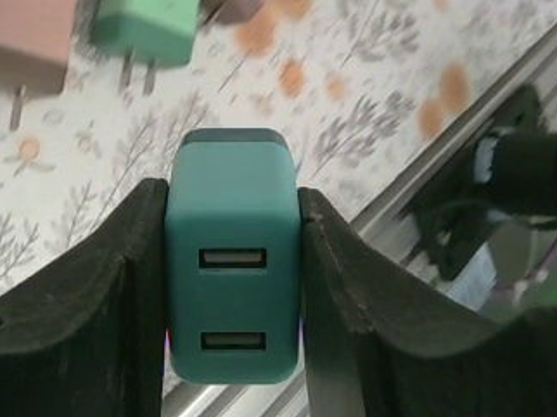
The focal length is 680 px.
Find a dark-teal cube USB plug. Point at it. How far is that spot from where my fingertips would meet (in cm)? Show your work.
Where the fingertips would meet: pixel (232, 197), depth ≈ 14.9 cm
Dark-teal cube USB plug: pixel (234, 284), depth ≈ 12.6 cm
Forward = object depth - fingertip depth = 12.6 - 14.9 = -2.3 cm
Right of the fingertips ≈ 0.0 cm
Down from the fingertips ≈ 1.3 cm
Straight-line distance = √(forward² + right² + down²) = √((-2.3)² + 0.0² + 1.3²) = 2.6 cm
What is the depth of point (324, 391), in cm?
11.0
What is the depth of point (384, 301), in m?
0.08
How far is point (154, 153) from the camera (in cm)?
32.8
